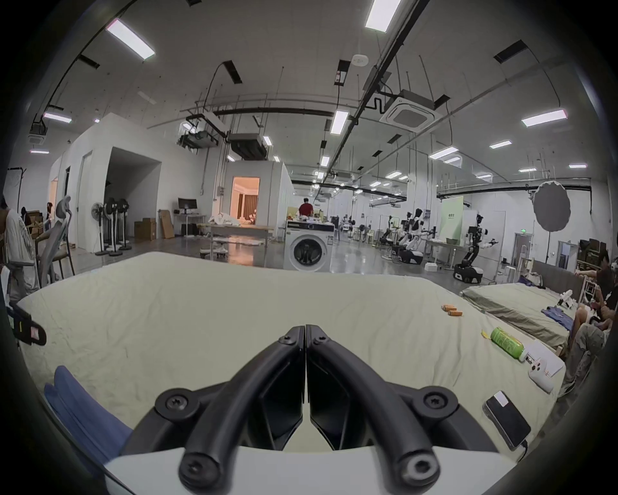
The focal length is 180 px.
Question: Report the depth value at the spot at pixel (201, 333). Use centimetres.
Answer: 39.4

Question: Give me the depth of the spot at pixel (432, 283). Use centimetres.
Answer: 101.9

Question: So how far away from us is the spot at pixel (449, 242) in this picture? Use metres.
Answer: 4.075

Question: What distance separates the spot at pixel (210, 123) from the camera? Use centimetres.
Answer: 401.3

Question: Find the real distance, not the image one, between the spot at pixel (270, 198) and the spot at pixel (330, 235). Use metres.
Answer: 5.228

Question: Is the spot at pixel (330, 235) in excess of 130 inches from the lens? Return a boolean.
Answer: False

